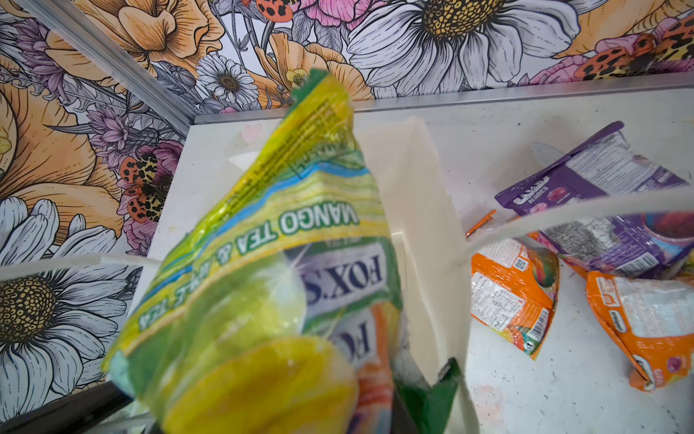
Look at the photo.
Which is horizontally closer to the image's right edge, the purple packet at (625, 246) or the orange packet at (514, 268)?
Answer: the purple packet
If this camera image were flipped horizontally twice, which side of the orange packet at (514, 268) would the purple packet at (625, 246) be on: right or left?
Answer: right
